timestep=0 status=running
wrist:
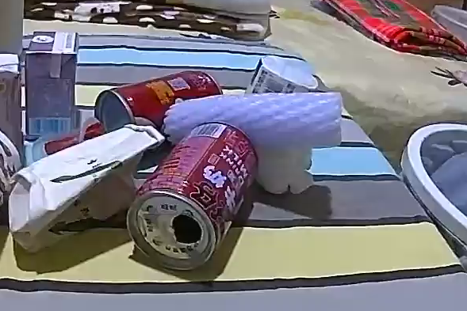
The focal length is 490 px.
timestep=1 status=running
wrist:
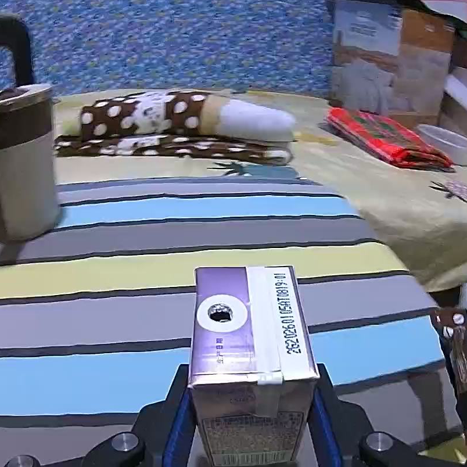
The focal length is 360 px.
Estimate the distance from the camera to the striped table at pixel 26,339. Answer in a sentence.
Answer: Seen from the camera, the striped table at pixel 26,339 lies at a depth of 20.0 cm.
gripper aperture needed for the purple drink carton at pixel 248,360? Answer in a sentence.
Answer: The span of the purple drink carton at pixel 248,360 from edge to edge is 3.5 cm.
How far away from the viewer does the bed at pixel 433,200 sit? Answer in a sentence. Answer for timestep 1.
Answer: The depth of the bed at pixel 433,200 is 67.2 cm.
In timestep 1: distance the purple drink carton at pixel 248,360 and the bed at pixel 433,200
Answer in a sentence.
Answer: distance from the purple drink carton at pixel 248,360 to the bed at pixel 433,200 is roughly 71.4 cm
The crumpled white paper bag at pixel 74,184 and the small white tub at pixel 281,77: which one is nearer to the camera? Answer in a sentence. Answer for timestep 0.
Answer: Of the crumpled white paper bag at pixel 74,184 and the small white tub at pixel 281,77, the lower depth value goes to the crumpled white paper bag.
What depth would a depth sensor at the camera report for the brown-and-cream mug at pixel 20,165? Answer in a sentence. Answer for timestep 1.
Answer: The distance between the lens and the brown-and-cream mug at pixel 20,165 is 24.0 cm.
